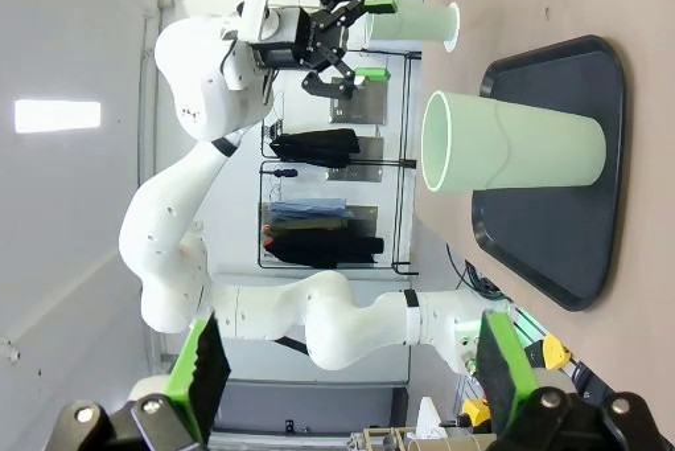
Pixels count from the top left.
Q1. Judging by the image, how wide do you think the mint-green cup near (480, 143) is?
A1. ~2.8 inches

Q2. How far away from the viewer does the black tray sit?
A2. ~19.2 inches

Q3. Depth reading at the mint-green cup near (480, 143)?
A3. ~14.5 inches

